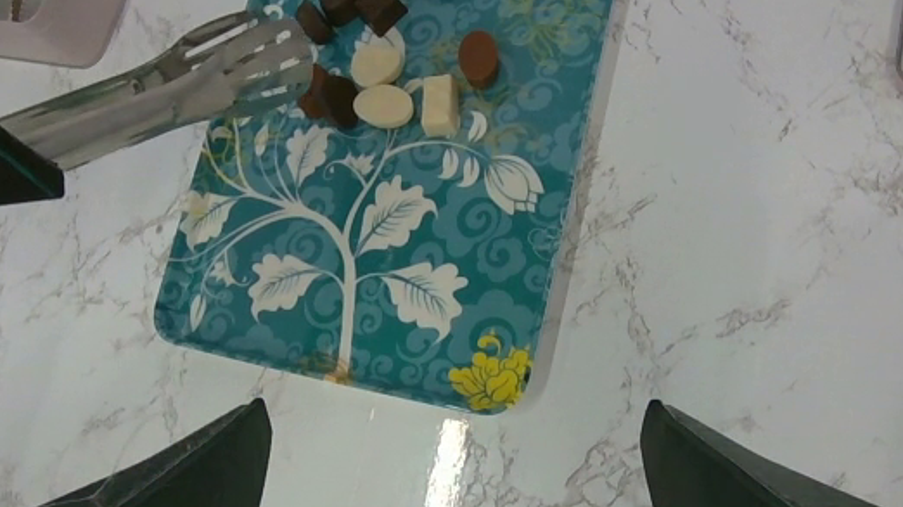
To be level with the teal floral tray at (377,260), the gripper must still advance 23 cm.
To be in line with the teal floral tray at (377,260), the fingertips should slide 5 cm to the left.
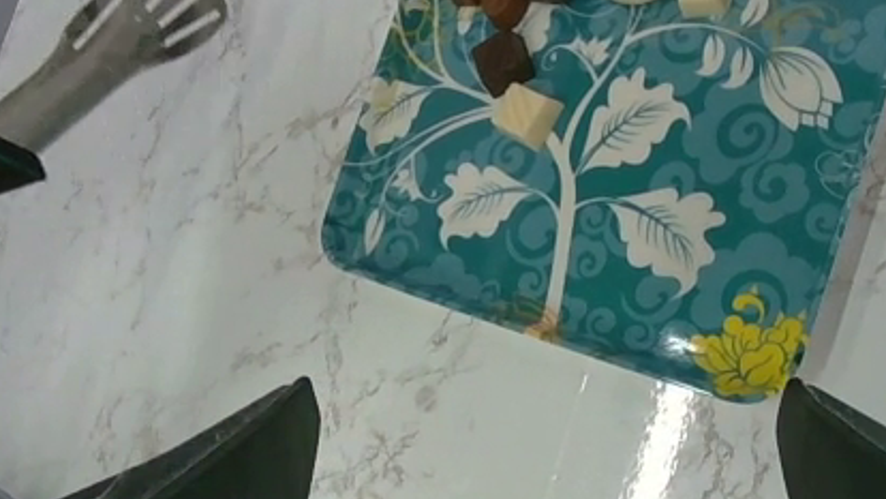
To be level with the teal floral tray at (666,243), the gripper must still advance 18 cm.
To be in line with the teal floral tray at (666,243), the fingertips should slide 5 cm to the right.
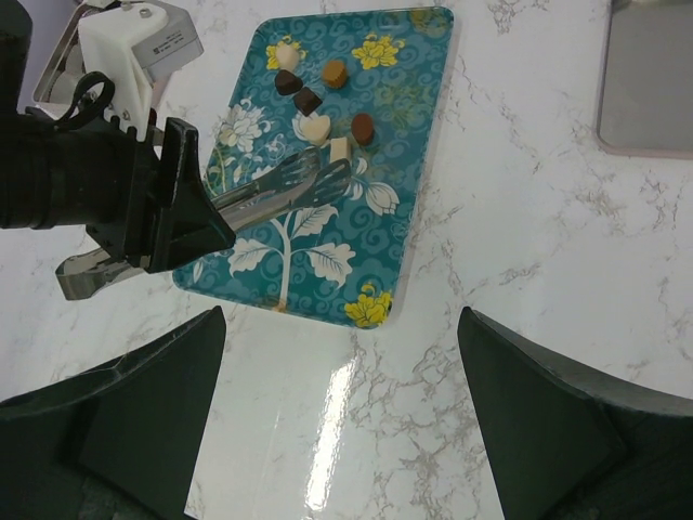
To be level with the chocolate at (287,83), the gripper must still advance 42 cm.
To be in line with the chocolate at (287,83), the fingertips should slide 6 cm to the left.
